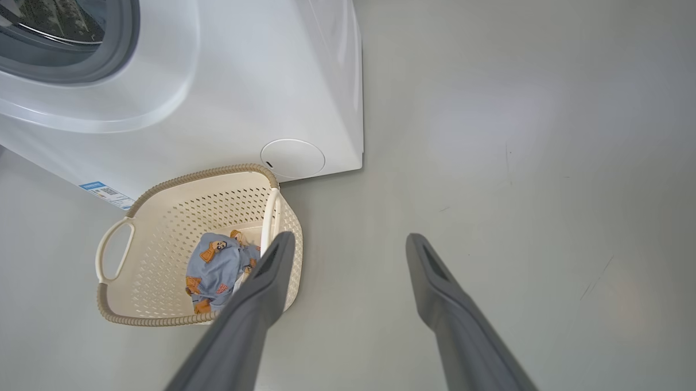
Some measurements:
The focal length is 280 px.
| closest between the blue label located at (x=103, y=192) and the grey gasket located at (x=117, y=46) | the grey gasket |
| camera range to the spot at pixel (x=274, y=227) | 0.355 m |
| measured depth of the round white cap located at (x=292, y=159) | 0.476 m |
| proximity winner the spot at pixel (x=130, y=86) vs the spot at pixel (x=109, y=351) | the spot at pixel (x=130, y=86) |
